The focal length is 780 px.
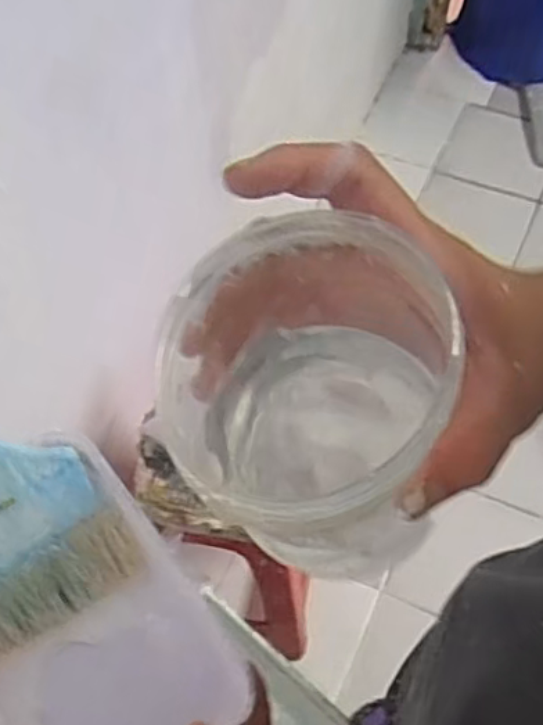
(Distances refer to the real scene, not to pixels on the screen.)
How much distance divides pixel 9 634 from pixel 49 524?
2.17 inches

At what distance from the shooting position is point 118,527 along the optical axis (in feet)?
1.22

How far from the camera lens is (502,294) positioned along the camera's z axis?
29.1 centimetres

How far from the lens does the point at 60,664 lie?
1.168 ft

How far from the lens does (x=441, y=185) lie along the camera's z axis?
6.749ft

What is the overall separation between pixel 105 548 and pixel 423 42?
2151 mm

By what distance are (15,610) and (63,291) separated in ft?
4.24

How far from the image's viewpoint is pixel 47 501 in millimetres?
365

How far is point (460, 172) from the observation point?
206.1 cm

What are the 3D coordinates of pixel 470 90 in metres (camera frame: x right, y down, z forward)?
(0.529, -0.715, 2.257)

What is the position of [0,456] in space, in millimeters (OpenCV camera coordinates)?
(-128, 45, 362)

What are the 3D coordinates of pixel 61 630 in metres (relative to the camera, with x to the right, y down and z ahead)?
(-0.102, 0.129, 0.361)

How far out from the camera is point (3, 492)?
1.187 ft

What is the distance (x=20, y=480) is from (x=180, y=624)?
0.10m

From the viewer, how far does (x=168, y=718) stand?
34.5cm

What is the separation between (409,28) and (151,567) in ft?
6.74

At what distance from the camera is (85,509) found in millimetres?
369
